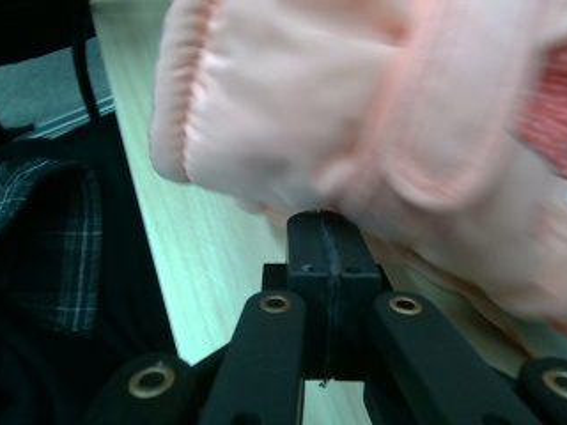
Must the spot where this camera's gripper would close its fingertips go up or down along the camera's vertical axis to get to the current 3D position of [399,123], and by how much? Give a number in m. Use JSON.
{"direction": "up", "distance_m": 0.028}

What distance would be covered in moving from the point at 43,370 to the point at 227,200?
0.16 metres

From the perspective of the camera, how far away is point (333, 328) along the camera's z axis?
0.256 ft

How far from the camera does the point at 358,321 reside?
3.03 inches

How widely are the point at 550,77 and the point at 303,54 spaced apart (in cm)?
5.2

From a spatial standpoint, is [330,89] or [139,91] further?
[139,91]

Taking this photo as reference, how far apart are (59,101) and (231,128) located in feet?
3.54

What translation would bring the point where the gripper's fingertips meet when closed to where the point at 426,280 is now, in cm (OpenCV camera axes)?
(3.9, 1.4, 1.4)

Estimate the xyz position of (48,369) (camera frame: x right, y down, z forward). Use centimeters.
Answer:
(-13.6, 9.1, 21.9)

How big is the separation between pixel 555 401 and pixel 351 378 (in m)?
0.04

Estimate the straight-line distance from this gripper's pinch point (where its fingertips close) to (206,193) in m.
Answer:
0.07

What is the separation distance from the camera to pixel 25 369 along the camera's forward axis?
0.22 m

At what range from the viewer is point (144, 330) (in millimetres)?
242

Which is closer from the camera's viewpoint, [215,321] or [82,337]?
[215,321]

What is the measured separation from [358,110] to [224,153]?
37 mm

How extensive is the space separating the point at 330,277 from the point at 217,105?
2.15 inches

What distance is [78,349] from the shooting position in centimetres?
23.6

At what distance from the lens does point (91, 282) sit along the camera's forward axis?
24.1cm

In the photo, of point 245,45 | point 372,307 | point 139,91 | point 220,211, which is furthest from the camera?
point 139,91

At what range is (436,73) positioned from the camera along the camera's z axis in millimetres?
81

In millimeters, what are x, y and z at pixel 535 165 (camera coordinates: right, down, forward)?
(54, -10, 82)

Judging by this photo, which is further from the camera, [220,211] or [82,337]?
[82,337]

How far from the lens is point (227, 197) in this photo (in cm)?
16.6

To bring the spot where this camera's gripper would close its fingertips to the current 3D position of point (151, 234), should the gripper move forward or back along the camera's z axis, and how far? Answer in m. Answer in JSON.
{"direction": "forward", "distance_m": 0.052}

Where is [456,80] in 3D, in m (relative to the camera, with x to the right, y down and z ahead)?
(0.036, -0.027, 0.080)

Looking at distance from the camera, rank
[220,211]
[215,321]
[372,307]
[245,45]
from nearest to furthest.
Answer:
[372,307] < [245,45] < [215,321] < [220,211]

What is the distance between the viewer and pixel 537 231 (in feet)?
0.28
